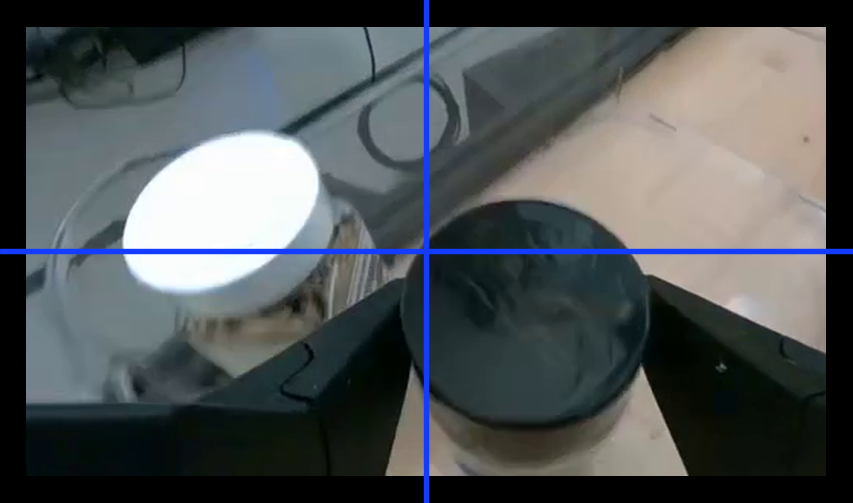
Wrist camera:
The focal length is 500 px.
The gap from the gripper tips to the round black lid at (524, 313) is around 28 millimetres.
